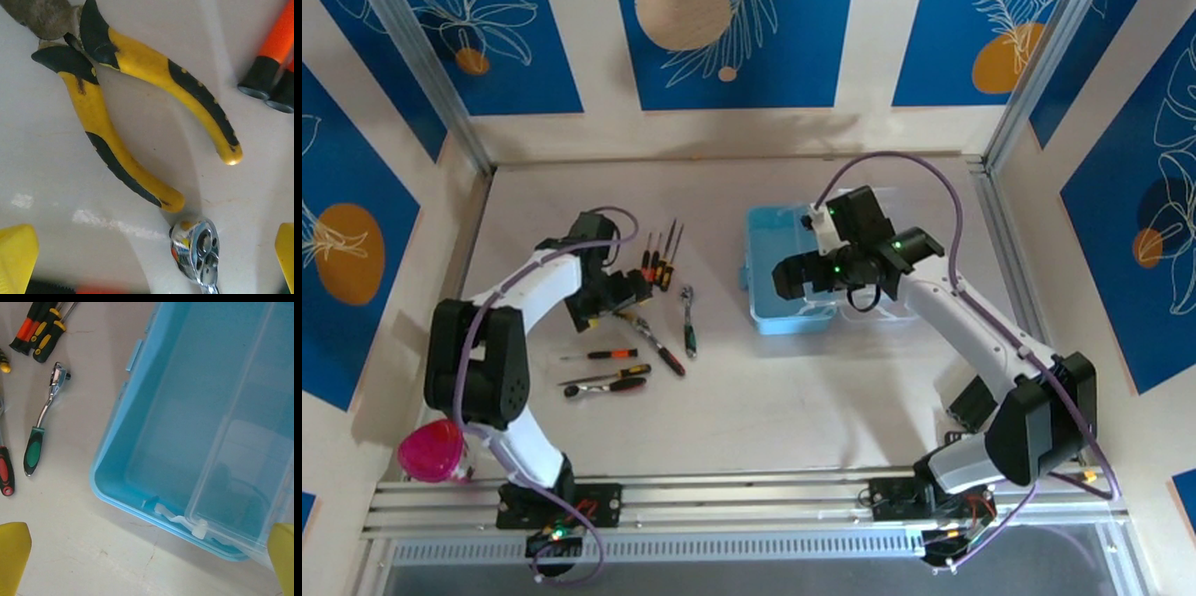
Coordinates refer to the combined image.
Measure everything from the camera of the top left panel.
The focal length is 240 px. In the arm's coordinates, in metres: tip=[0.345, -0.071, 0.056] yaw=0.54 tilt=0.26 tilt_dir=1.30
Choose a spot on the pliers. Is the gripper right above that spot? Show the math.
Pliers: pixel (100, 119)
Going straight down, the gripper lands at: (145, 204)
Offset right in the image ≈ -0.018 m
Offset up in the image ≈ 0.044 m
Image right, in the arm's axes = (cos(yaw), sin(yaw)) = (cos(0.54), sin(0.54)) = (0.858, 0.514)
Image up, in the arm's axes = (-sin(yaw), cos(yaw)) = (-0.514, 0.858)
Move = offset right × image right + offset up × image up = -0.018 × (0.858, 0.514) + 0.044 × (-0.514, 0.858) = (-0.038, 0.028) m
New position = tip + move = (0.345, -0.071) + (-0.038, 0.028) = (0.307, -0.043) m
Length of the move = √((-0.038)² + 0.028²) = 0.047 m
Lined up (within 0.02 m)? 0.047 ≥ 0.02, so no
